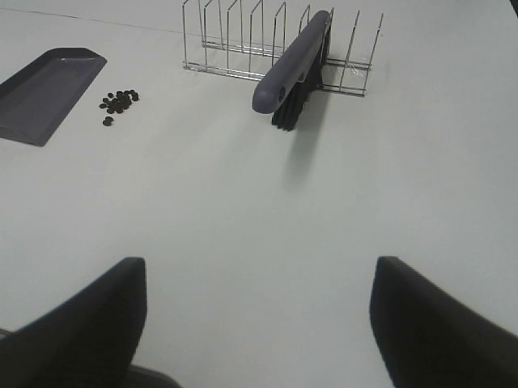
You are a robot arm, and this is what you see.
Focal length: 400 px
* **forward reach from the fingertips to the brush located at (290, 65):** 373 millimeters
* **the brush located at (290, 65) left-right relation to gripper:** Right
